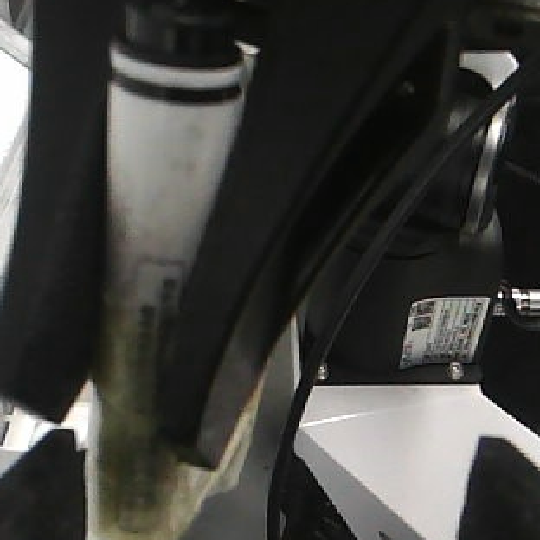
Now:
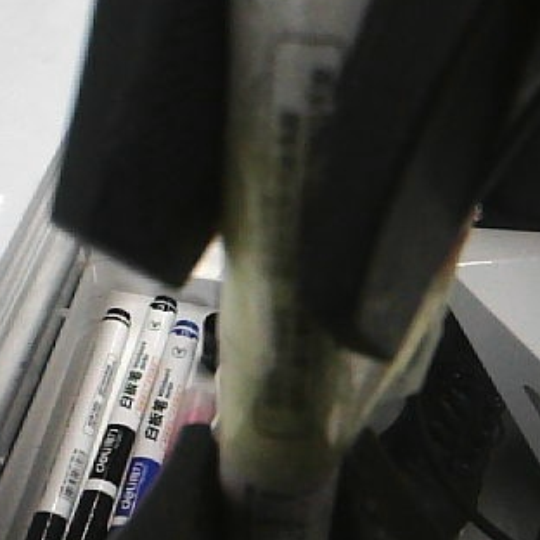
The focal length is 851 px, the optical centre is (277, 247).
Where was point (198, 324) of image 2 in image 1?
hidden
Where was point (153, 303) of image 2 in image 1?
hidden
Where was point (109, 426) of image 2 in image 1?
out of view
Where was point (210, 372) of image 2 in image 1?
out of view
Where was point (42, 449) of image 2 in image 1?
out of view
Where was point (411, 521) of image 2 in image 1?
on the gripper
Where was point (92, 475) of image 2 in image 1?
out of view
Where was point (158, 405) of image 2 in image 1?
out of view
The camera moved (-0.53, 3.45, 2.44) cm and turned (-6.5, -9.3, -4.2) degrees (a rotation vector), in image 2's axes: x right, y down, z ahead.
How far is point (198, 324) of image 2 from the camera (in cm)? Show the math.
Match in image 1: hidden, so can't triangulate
Depth ≈ 44.2 cm
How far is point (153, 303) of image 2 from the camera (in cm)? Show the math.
Match in image 1: hidden, so can't triangulate
Depth ≈ 44.8 cm
